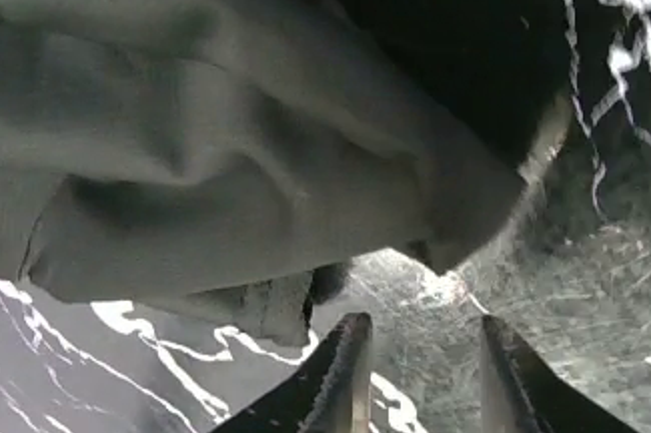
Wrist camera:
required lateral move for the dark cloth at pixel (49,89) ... left
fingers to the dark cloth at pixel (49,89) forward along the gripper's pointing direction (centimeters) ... 2
